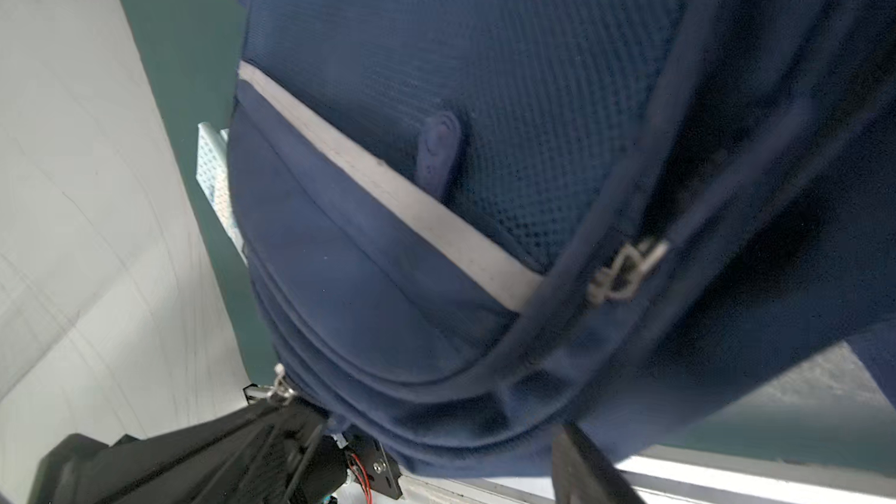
**Question:** The gripper must shift which way to line up with the bag @ x=500, y=20, left or right?
**Answer:** Right

**Question:** How far does the hand have to reach forward to get level with the bag @ x=500, y=20? Give it in millimetres.
**Answer:** 44mm

